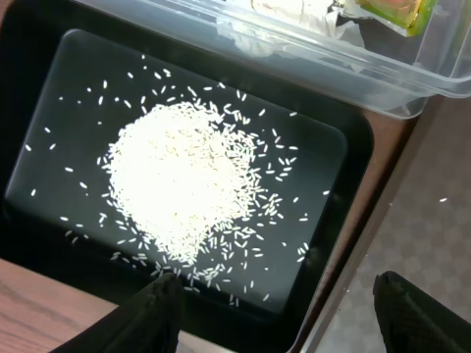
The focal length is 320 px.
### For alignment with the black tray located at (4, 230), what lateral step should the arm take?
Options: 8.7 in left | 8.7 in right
8.7 in left

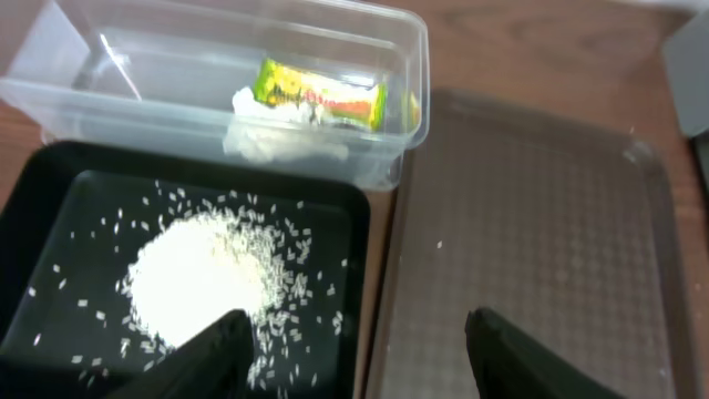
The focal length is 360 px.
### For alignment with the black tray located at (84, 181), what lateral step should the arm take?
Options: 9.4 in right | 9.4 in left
9.4 in left

